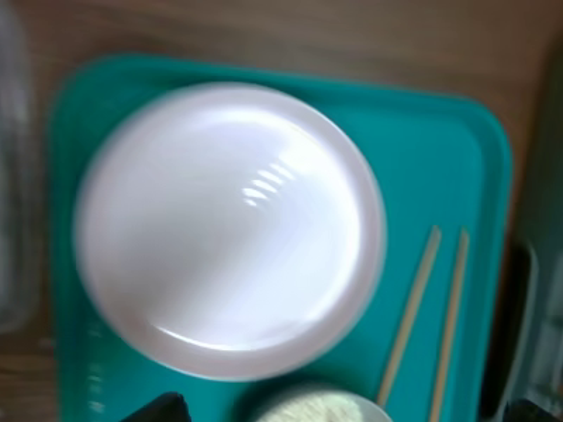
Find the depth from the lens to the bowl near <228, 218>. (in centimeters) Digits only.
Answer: 30.3
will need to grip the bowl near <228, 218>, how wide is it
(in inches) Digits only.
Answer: 7.7
